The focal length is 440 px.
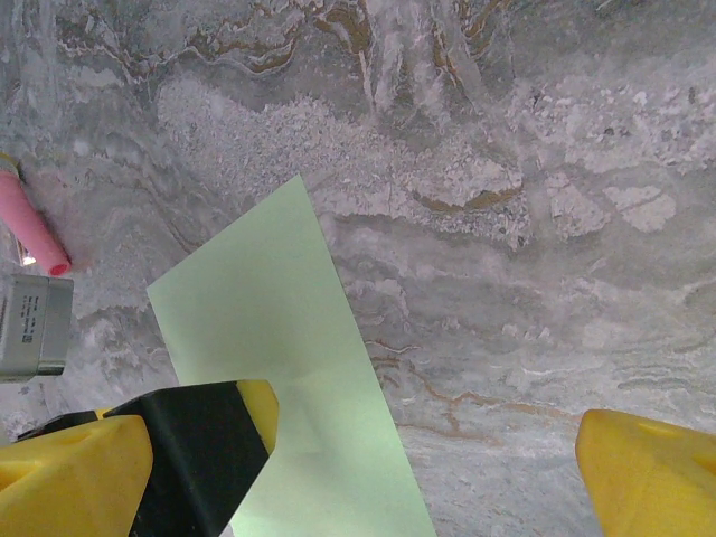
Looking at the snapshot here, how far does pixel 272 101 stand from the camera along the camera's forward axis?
19.9 cm

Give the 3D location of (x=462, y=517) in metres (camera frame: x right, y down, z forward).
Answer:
(0.042, 0.102, 0.178)

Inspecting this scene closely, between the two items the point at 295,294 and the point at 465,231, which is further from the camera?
the point at 295,294

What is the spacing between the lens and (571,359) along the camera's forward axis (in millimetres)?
136

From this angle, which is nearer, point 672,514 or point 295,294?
point 672,514

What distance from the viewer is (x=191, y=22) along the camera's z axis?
0.225m

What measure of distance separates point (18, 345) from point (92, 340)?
301 millimetres

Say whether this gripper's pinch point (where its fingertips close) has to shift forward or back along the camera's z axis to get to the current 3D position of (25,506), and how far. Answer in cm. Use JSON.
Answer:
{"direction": "back", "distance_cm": 3.3}

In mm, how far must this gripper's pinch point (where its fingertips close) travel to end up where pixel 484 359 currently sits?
77

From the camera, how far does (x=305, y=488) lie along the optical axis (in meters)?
0.246

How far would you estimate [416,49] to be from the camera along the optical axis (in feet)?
0.486

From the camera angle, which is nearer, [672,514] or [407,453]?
[672,514]

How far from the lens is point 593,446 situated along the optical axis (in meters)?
0.089

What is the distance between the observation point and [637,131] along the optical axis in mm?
113

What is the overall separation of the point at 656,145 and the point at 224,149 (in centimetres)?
19.2

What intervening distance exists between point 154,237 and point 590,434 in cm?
29.0

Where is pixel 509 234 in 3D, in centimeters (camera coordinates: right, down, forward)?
(4.8, -1.1, 14.1)

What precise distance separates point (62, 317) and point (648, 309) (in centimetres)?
22.1

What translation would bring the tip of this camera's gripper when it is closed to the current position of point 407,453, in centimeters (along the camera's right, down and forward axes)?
(2.0, 4.5, 9.7)

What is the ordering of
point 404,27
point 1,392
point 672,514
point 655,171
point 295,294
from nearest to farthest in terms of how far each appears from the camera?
1. point 672,514
2. point 655,171
3. point 404,27
4. point 295,294
5. point 1,392

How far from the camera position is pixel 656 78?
0.108 m

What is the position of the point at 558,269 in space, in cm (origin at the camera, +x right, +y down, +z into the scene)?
(6.1, 0.0, 13.3)

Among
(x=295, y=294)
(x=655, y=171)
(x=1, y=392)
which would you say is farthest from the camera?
(x=1, y=392)

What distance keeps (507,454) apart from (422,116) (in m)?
0.125

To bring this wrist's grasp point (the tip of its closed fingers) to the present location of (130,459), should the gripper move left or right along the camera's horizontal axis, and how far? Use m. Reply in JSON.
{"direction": "left", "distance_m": 0.047}

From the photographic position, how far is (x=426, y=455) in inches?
7.20

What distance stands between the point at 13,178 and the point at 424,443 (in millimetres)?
506
